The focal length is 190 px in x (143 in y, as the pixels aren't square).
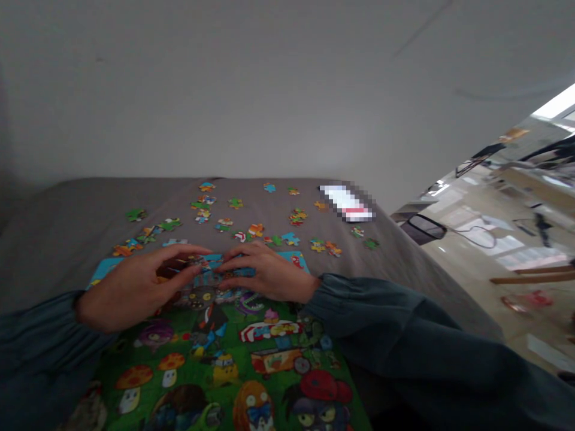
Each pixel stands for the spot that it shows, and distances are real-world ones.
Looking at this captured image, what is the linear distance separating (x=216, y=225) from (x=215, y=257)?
8.2 centimetres

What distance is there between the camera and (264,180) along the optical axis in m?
0.492

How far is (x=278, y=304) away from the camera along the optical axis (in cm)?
26.2

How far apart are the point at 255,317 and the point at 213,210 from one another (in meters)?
0.248

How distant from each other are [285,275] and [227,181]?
329 millimetres

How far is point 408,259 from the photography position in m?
0.407

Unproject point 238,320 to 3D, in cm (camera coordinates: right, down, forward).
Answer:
(-6.2, 17.4, 23.2)

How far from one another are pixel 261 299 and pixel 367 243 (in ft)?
0.851

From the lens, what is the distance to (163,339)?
19.4 cm

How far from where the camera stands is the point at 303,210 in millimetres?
438

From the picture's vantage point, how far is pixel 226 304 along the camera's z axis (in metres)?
0.243

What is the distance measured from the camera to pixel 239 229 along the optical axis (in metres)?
0.346

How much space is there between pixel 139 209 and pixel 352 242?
1.342 ft

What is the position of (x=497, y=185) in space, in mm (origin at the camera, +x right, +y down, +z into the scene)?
(3666, -706, 3866)

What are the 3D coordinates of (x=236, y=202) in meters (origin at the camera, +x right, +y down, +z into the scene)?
(-0.109, -0.036, 0.398)

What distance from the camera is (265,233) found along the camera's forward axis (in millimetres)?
357

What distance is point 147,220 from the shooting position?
0.984ft
